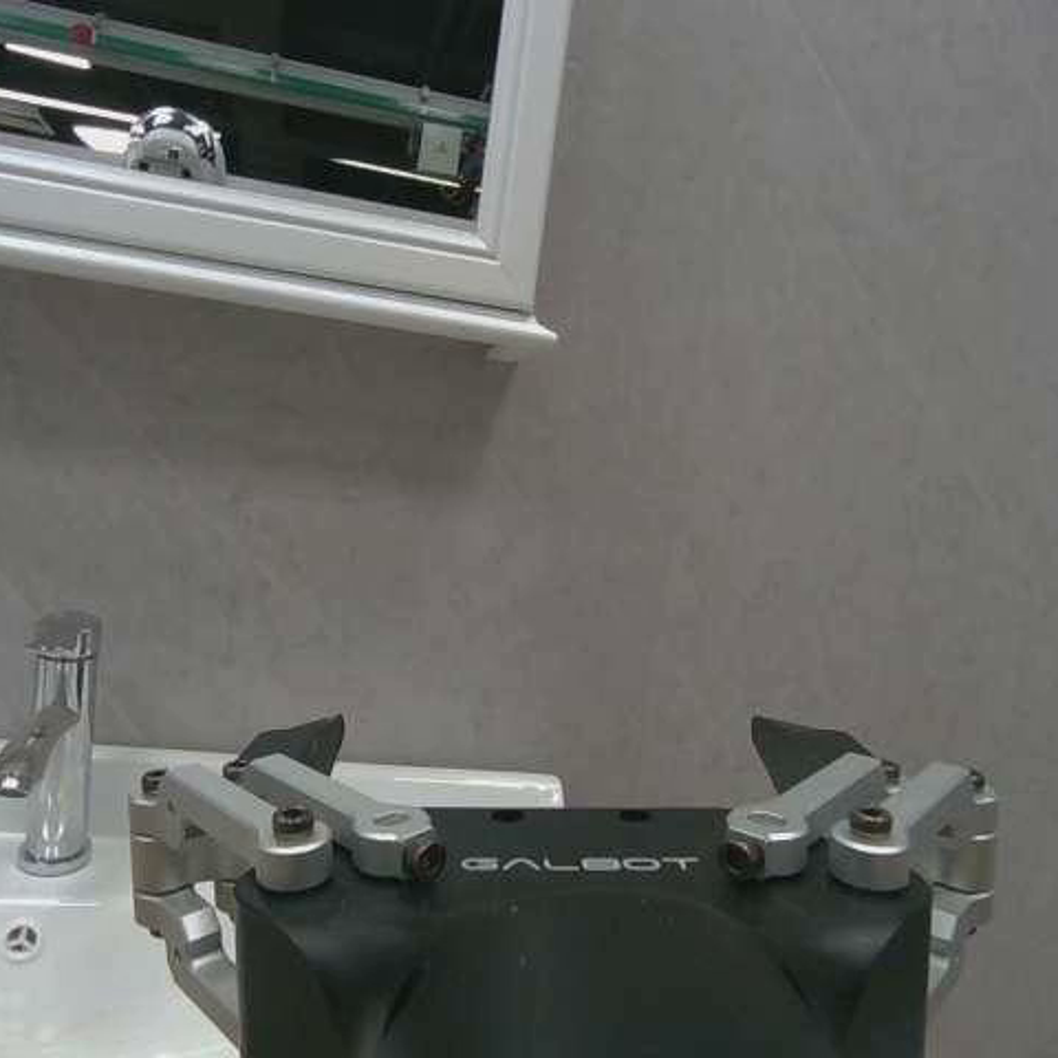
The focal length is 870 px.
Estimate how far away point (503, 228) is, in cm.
63.2
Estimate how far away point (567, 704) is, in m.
0.80
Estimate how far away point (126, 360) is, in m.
0.69
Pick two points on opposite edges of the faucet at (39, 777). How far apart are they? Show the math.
Real size: about 19.7 cm
Endpoints: (35, 873), (48, 616)
Size in pixels = sqrt((48 - 35)^2 + (873 - 616)^2) = 257 px
